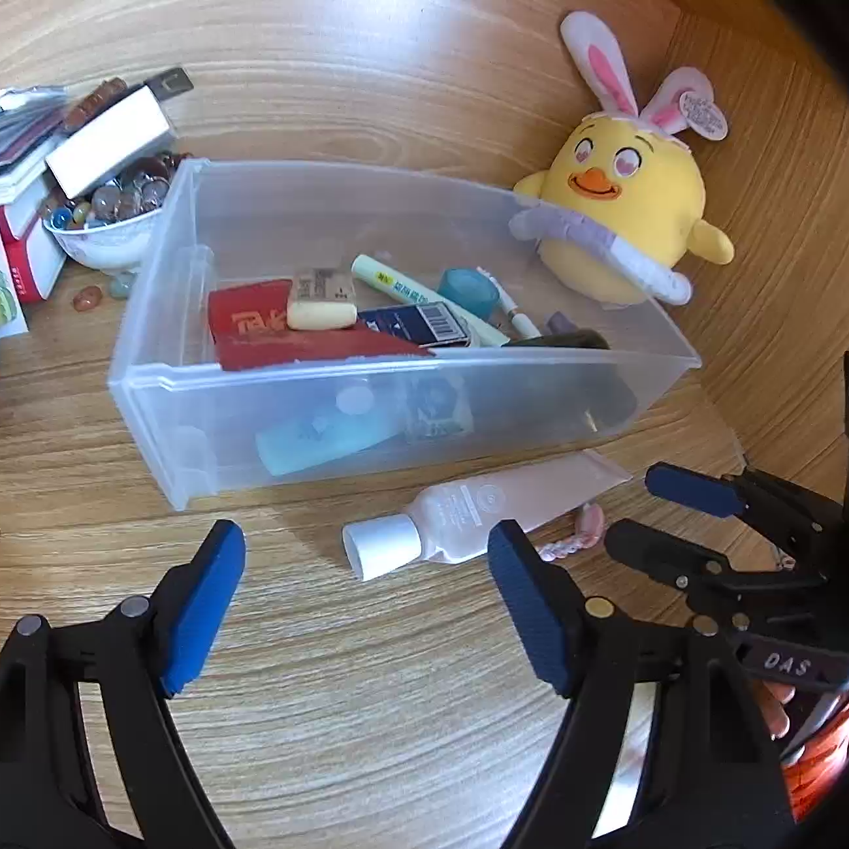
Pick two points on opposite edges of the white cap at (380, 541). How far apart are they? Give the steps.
Physical size ≈ 2.0 cm
Endpoints: (373, 518), (391, 572)
Size in pixels = sqrt((391 - 373)^2 + (572 - 518)^2) = 57 px
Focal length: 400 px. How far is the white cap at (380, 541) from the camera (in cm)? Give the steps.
Depth = focal length * physical size / size in pixels = 400 * 2.0 / 57 = 14.0 cm
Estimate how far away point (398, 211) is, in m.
0.225
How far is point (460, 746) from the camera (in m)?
0.108
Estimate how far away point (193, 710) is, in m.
0.101
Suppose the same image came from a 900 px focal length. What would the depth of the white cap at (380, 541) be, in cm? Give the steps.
Depth = focal length * physical size / size in pixels = 900 * 2.0 / 57 = 31.6 cm
